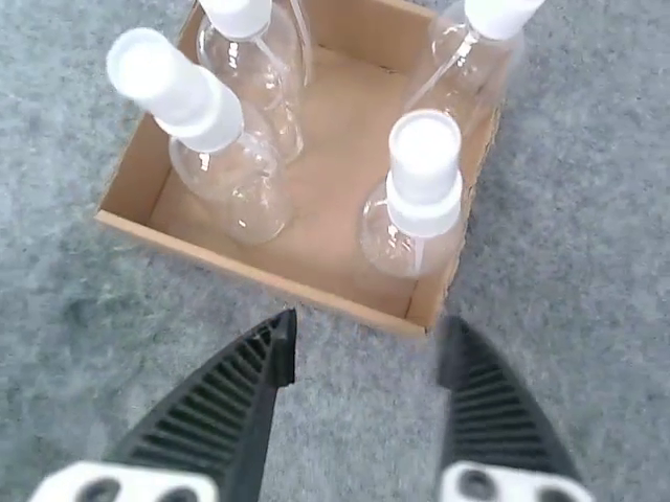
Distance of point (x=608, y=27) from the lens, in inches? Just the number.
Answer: 14.2
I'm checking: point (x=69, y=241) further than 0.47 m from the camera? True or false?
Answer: false
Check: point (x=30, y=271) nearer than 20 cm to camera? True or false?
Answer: false
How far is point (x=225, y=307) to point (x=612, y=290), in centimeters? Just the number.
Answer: 24.7
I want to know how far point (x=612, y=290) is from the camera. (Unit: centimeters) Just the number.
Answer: 30.6
